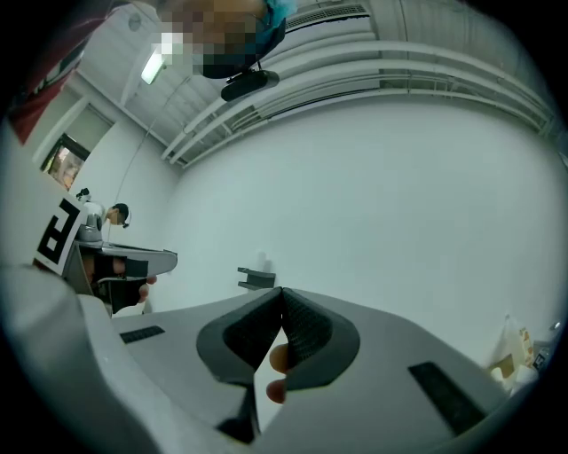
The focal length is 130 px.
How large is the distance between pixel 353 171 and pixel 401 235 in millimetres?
408

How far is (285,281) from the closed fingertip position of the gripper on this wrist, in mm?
525

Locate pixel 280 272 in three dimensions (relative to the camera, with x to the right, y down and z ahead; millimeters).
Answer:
(-18, 232, 614)

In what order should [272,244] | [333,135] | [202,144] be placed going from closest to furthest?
[272,244] < [333,135] < [202,144]

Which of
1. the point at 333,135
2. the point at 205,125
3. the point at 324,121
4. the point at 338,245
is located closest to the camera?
the point at 338,245

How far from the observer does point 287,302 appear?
9.5 cm

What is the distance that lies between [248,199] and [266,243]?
38.1 cm

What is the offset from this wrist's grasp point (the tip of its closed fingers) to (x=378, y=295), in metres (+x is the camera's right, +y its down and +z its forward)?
(0.362, 0.217, 0.299)

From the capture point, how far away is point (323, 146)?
828 mm

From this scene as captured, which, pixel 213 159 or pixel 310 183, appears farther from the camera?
pixel 213 159

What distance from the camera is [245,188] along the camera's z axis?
3.245ft

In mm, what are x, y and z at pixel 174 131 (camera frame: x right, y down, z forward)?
(-1870, -1581, 1633)

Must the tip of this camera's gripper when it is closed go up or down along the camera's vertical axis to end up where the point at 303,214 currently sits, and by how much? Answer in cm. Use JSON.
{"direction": "up", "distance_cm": 10.4}

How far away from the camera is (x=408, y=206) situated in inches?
18.45

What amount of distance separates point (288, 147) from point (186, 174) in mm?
1963

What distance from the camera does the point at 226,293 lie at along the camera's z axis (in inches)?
27.28

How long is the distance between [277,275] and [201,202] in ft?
3.70

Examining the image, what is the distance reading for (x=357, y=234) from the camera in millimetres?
533

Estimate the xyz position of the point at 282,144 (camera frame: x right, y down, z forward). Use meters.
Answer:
(-0.009, -0.666, 1.034)

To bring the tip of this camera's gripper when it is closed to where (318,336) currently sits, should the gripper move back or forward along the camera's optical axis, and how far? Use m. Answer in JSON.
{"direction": "back", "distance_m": 0.042}

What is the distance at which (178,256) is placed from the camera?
1058 mm

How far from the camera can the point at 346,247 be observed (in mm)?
532

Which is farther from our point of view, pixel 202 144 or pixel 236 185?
pixel 202 144

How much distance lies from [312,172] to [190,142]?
6.211 feet

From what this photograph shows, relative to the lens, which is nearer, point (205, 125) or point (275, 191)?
point (275, 191)

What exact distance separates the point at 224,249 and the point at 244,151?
1035 millimetres

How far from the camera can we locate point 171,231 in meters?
1.33
